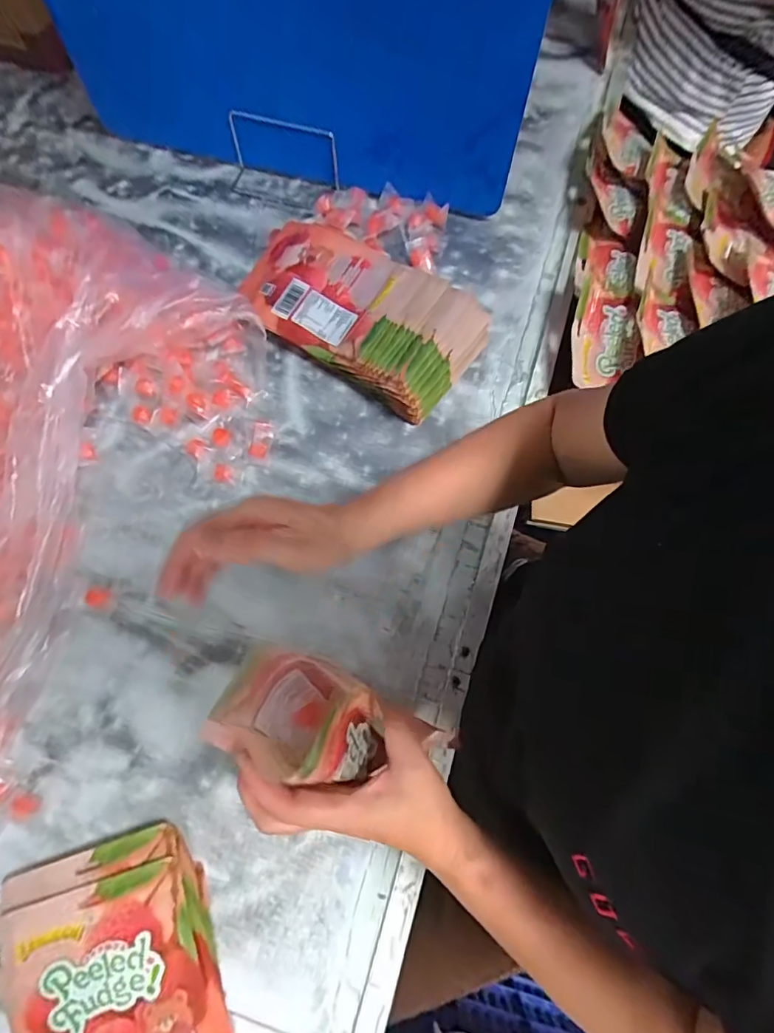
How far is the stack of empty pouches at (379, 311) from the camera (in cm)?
61.2
